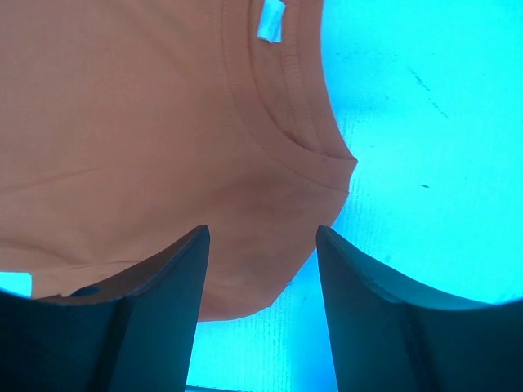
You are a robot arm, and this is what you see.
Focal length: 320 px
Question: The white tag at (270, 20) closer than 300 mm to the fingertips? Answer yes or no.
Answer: yes

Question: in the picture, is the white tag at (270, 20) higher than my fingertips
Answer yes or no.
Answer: yes

